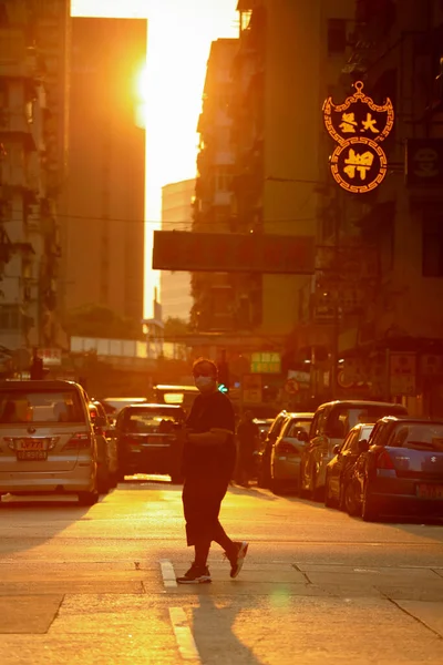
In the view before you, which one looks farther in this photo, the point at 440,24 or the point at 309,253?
the point at 309,253

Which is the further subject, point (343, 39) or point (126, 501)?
point (343, 39)

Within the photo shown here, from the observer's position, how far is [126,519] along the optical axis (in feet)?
66.6

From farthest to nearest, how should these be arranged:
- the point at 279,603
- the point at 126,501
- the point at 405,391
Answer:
the point at 405,391 → the point at 126,501 → the point at 279,603

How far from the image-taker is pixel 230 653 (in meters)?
8.65

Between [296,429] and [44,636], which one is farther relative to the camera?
[296,429]

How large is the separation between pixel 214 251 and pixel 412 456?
3511 centimetres

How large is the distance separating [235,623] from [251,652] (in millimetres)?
1144

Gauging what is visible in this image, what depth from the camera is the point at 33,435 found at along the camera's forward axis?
23953 mm

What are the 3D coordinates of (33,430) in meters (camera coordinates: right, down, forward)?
(-2.76, 1.44, 23.97)

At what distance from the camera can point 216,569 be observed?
1335 centimetres

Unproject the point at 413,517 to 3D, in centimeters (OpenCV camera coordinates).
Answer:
(272, 261, 2309)

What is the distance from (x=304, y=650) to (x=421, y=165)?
29.0 m

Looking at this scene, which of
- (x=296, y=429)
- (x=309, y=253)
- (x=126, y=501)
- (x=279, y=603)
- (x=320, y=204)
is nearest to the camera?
(x=279, y=603)

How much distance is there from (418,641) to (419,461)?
1279cm

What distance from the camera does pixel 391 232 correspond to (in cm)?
4747

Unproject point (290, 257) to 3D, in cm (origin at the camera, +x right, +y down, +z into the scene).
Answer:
(243, -262, 5728)

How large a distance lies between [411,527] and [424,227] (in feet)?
83.3

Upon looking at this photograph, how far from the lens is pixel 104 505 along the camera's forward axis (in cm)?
2461

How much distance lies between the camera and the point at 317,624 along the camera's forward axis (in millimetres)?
9906

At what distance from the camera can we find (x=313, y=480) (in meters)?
29.1

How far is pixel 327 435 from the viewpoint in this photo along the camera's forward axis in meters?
28.8

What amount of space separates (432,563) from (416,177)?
915 inches
